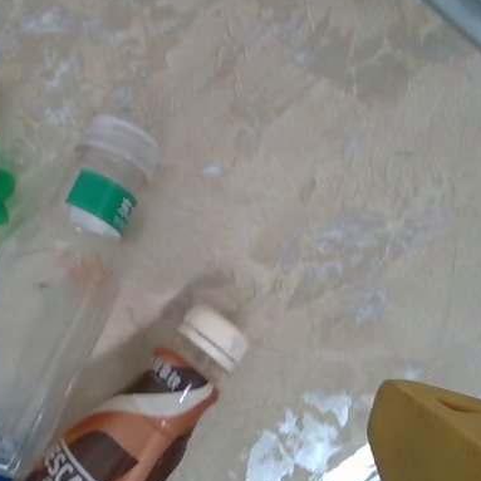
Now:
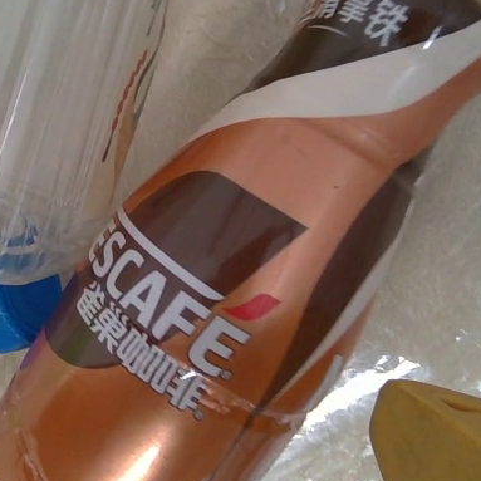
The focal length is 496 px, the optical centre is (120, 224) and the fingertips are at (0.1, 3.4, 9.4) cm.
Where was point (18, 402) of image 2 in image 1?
out of view
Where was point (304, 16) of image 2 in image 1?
[148, 365]
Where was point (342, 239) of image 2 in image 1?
[153, 467]
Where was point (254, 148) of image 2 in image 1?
[122, 425]
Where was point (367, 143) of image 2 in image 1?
[164, 428]
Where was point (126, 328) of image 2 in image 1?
out of view
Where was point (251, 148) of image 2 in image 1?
[121, 424]
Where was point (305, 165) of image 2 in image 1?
[141, 434]
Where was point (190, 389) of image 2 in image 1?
out of view
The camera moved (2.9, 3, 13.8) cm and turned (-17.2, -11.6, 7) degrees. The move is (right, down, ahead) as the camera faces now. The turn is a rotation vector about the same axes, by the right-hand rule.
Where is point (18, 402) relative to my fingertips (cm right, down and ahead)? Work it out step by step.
In image 1: out of view, so can't triangulate
Depth by eye ≈ 10.2 cm
Right of the camera = (x - centre x) * depth / focal length = (18 - 120) * 10.2 / 496 = -2.1 cm
Down from the camera = (y - centre y) * depth / focal length = (402 - 224) * 10.2 / 496 = 3.7 cm
Offset = (right, down, depth) - fingertips = (-2.1, 3.7, 10.2) - (0.1, 3.4, 9.4) = (-2.2, 0.3, 0.8) cm
Would closing now pinch that exact spot? maybe
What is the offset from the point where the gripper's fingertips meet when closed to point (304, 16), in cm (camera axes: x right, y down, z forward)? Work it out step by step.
In image 1: (148, 365)
Lens distortion: small
Corrected for the turn = (148, 365) rotated by (17.2, 11.6, -7) degrees = (257, 204)
Parallax in y = 204 - 16 = 188 px
Pixels from centre = 204 - 224 = -20 px
Depth = (focal length * move down - pixels from centre * move ahead) / parallax = (496 * 3 - (-20) * 13.8) / 188 = (1488 - (-276)) / 188 = 1764 / 188 = 9.4 cm
Right of the camera = (x - centre x) * depth / focal length = (304 - 120) * 9.4 / 496 = 3.5 cm
Down from the camera = (y - centre y) * depth / focal length = (16 - 224) * 9.4 / 496 = -3.9 cm
Offset = (right, down, depth) - fingertips = (3.5, -3.9, 9.4) - (0.1, 3.4, 9.4) = (3.4, -7.3, 0.0) cm
Would closing now pinch that exact spot? no
